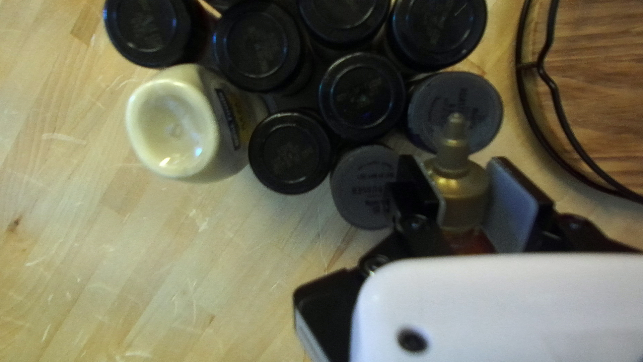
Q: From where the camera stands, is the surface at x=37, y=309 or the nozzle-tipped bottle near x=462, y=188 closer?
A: the nozzle-tipped bottle near x=462, y=188
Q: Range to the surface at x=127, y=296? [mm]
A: 321 mm
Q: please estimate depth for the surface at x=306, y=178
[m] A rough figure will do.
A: 0.18 m
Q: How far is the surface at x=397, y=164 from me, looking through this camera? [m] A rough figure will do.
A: 0.17 m
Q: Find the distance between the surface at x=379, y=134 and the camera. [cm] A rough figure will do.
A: 17 cm
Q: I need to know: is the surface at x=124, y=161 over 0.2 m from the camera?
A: yes
